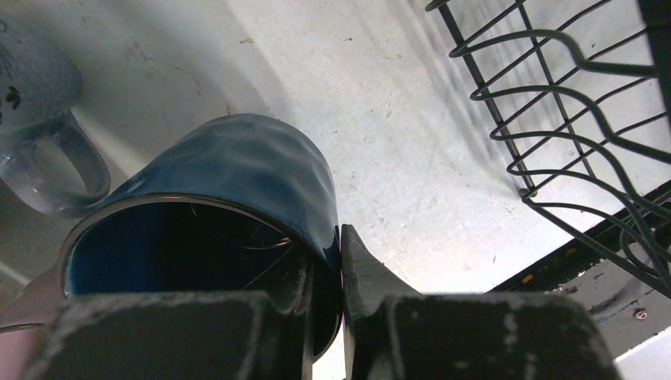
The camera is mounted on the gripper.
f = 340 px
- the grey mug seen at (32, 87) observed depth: 122 mm
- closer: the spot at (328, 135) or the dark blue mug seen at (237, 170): The dark blue mug seen at (237, 170)
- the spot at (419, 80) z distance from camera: 201 mm
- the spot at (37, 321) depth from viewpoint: 121 mm
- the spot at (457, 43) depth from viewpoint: 179 mm
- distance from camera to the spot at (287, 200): 105 mm
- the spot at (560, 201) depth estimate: 249 mm
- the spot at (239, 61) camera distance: 180 mm
